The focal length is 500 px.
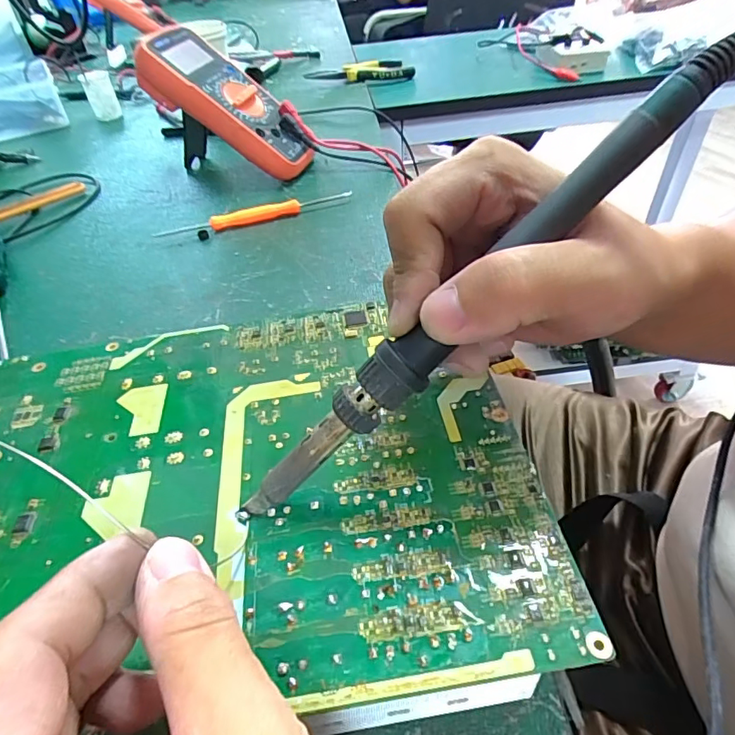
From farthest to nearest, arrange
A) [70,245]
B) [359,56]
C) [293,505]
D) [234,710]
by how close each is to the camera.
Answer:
1. [359,56]
2. [70,245]
3. [293,505]
4. [234,710]

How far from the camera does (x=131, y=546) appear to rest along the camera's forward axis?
0.450 feet

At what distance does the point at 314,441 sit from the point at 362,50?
90.6cm

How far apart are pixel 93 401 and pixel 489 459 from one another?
0.196 metres

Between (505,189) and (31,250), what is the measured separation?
435 mm

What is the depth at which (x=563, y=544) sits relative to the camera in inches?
7.15

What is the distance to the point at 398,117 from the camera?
654 millimetres

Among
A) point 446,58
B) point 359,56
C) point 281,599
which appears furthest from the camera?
point 359,56

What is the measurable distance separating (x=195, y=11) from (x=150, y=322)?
1.314 m

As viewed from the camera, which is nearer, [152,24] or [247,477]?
[247,477]

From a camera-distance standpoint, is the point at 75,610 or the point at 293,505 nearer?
the point at 75,610

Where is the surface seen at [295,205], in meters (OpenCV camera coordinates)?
(-0.065, -0.144, 0.449)

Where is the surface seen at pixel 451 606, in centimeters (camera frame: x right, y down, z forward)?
(2.9, 8.1, 17.0)

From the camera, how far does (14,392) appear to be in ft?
0.867

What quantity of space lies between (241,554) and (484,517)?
0.092 metres

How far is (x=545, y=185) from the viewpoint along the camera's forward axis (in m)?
0.172

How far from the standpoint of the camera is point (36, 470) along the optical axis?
225 millimetres

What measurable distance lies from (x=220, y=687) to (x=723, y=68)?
0.704 feet

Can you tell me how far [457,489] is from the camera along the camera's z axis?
202 millimetres

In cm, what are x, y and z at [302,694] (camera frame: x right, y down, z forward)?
(-2.0, 10.1, 15.5)

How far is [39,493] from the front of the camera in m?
0.216

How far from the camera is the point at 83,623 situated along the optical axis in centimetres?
11.9

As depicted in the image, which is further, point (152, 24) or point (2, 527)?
point (152, 24)
